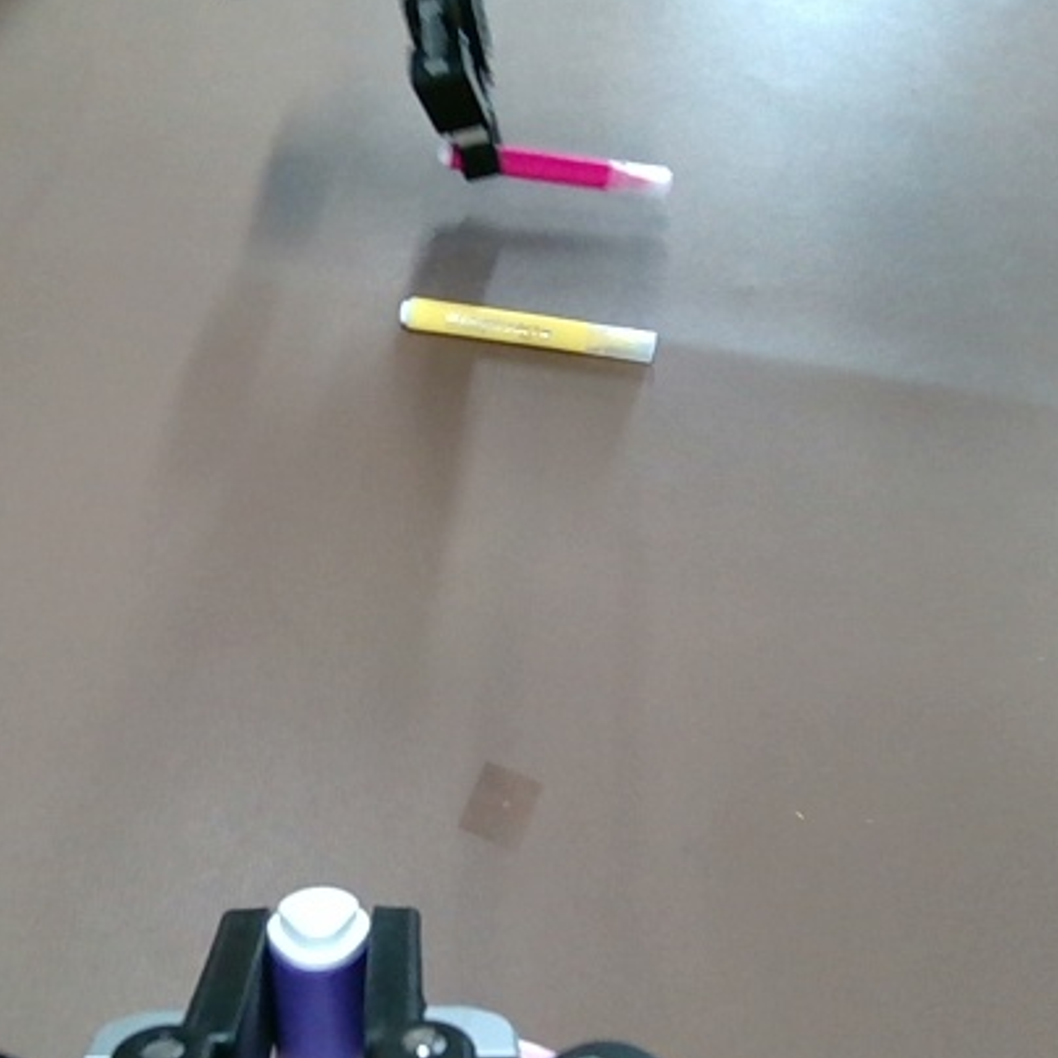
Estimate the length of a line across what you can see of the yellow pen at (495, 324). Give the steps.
Physical size ≈ 13.6 cm
Edges: (401, 311), (655, 347)
Size in pixels = √((655 - 401)² + (347 - 311)²) = 257 px
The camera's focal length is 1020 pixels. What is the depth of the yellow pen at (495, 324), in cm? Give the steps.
Distance = focal length · physical size / size in pixels = 1020 · 13.6 / 257 = 54.0 cm
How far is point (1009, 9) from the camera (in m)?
0.782
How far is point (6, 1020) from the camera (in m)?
0.338
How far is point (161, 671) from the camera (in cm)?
41.6
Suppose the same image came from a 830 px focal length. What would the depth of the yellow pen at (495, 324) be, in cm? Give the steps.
Distance = focal length · physical size / size in pixels = 830 · 13.6 / 257 = 43.9 cm
